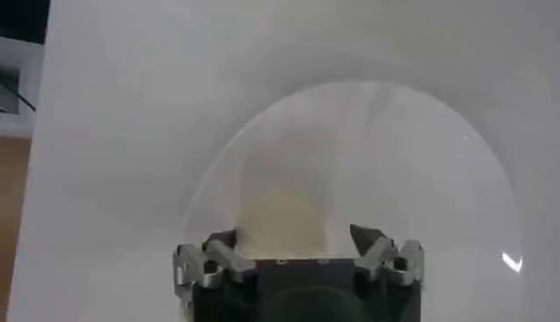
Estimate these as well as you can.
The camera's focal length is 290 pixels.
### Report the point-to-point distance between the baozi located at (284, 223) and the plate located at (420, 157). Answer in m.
0.137 m

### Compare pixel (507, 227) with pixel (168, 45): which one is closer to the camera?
pixel (168, 45)

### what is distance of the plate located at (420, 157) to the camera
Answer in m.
0.259 m

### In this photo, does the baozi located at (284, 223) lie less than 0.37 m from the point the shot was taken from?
yes

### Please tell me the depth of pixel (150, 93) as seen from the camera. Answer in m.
0.224 m

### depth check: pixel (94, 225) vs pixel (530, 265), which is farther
pixel (530, 265)

